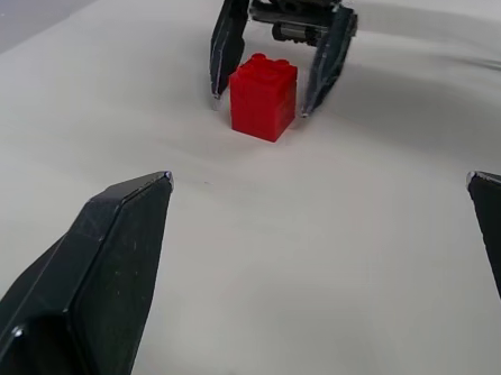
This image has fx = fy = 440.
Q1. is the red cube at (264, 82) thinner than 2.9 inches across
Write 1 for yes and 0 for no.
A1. 1

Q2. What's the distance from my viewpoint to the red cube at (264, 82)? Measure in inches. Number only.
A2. 9.8

